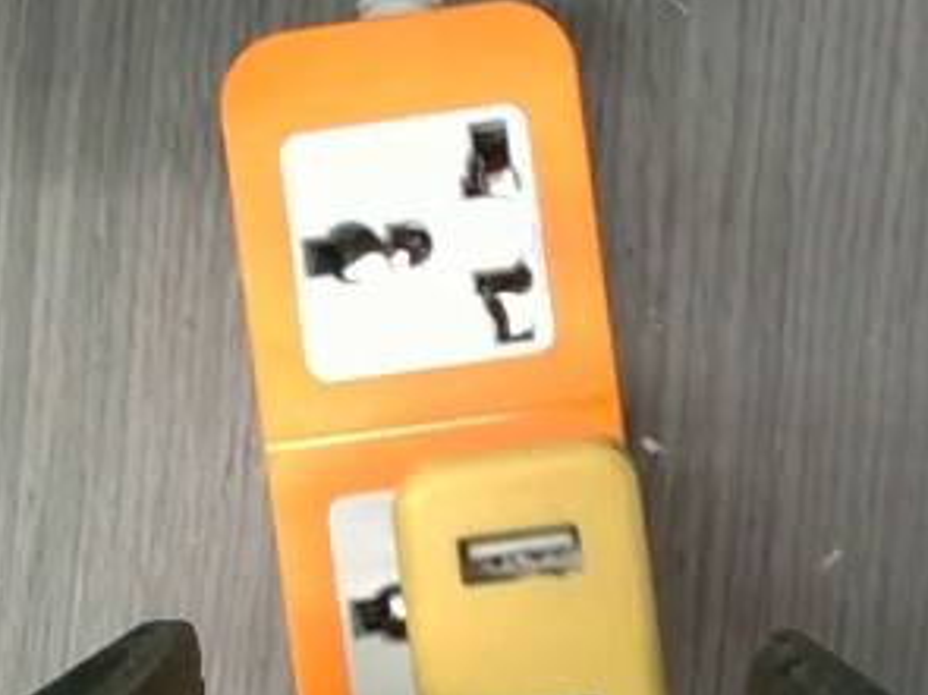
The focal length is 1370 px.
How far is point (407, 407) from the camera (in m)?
0.183
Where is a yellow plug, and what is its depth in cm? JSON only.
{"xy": [520, 520], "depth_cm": 13.9}
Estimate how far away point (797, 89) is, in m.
0.214
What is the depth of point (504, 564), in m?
0.139
